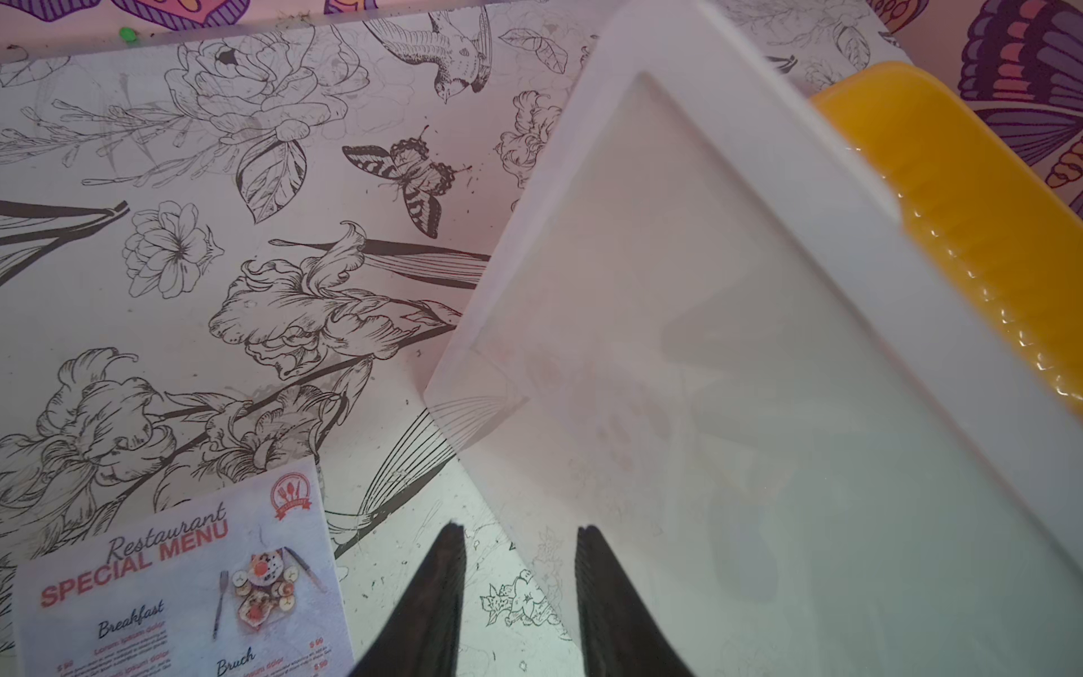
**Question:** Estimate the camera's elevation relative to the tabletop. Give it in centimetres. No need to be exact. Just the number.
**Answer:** 25

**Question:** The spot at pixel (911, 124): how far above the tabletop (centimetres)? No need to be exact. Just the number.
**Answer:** 5

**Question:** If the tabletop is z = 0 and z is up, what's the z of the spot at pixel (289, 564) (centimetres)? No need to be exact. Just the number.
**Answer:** 0

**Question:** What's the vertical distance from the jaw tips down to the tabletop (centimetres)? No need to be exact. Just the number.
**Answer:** 15

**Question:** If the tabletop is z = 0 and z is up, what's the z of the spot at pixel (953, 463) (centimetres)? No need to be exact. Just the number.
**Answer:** 20

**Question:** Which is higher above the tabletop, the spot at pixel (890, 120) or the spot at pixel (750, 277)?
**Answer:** spot at pixel (750, 277)

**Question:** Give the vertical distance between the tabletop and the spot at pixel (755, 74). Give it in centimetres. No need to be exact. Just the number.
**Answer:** 21

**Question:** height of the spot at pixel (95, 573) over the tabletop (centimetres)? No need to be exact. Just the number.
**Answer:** 0

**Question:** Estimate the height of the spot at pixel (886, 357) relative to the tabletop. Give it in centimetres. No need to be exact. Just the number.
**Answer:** 20

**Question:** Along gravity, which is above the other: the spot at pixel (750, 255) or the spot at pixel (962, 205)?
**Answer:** spot at pixel (750, 255)

